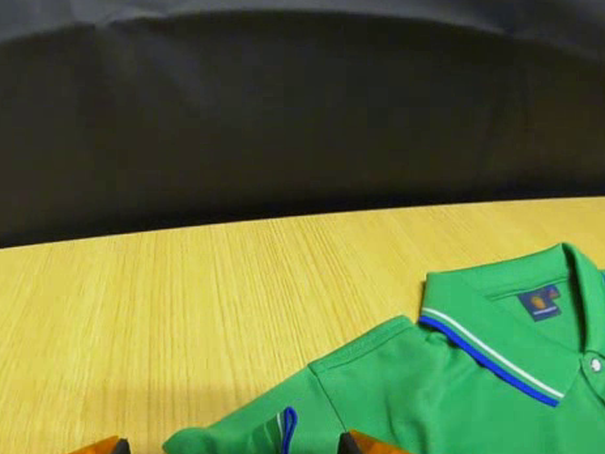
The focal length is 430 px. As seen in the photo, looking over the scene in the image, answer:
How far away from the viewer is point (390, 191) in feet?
1.146

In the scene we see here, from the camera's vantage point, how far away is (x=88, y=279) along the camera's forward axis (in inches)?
9.69

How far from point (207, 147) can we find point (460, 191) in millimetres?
231

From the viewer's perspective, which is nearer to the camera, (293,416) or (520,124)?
(293,416)

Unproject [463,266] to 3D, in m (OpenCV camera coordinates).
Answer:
(0.116, 0.029, 0.282)

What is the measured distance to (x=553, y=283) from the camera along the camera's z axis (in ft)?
0.876

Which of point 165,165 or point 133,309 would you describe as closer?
point 133,309

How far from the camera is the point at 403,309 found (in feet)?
0.787

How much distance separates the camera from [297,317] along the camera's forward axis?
0.229 m

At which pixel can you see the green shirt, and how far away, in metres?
[529, 410], 0.172 metres

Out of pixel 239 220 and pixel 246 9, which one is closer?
pixel 246 9

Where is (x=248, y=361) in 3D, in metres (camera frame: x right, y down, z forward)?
(-0.026, 0.077, 0.198)

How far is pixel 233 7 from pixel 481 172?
10.38 inches

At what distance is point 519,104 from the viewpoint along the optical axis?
13.06 inches

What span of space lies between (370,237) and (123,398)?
211mm

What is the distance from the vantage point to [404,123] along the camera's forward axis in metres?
0.316

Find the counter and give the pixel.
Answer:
[85,343]

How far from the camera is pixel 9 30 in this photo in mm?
195

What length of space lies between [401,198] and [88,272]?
26.0cm
